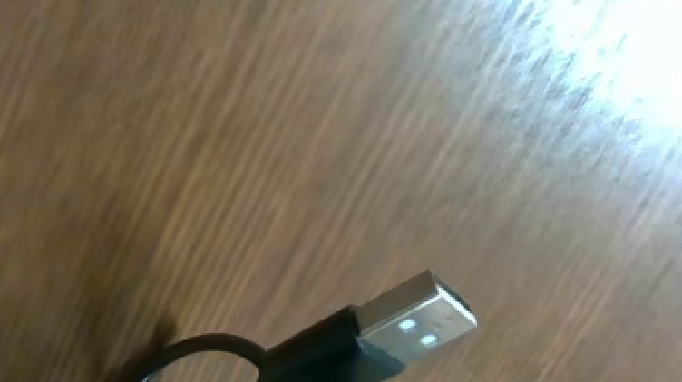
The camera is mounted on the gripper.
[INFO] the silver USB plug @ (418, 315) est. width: 0.6 in
